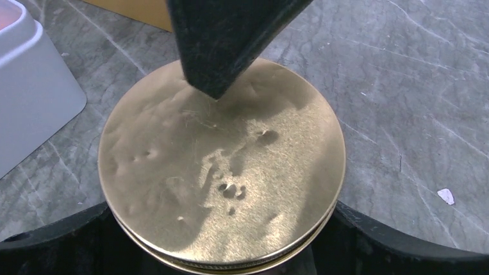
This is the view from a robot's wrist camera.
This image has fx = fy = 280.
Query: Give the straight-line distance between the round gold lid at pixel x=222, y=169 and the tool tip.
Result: Around 66 mm to the round gold lid at pixel x=222, y=169.
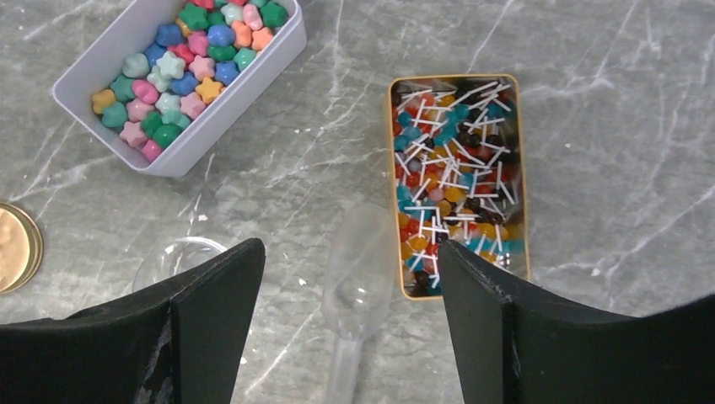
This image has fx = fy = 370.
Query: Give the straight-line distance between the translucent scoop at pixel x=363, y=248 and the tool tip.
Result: Around 210 mm to the translucent scoop at pixel x=363, y=248.
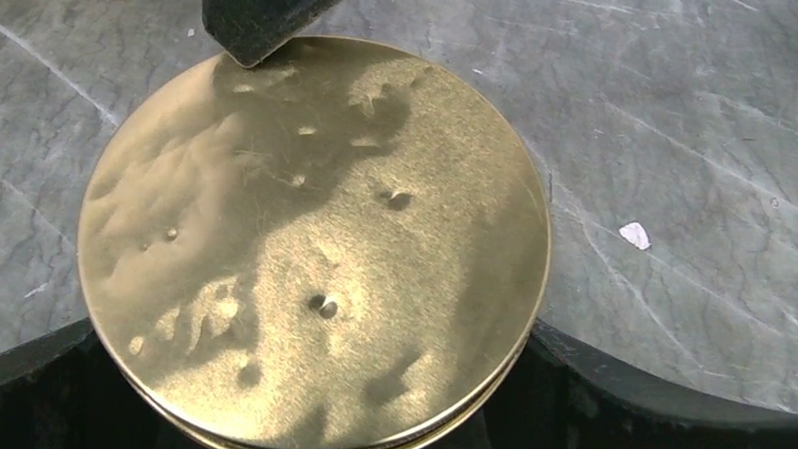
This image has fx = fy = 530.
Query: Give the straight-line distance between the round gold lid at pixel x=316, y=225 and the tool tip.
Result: Around 64 mm to the round gold lid at pixel x=316, y=225.
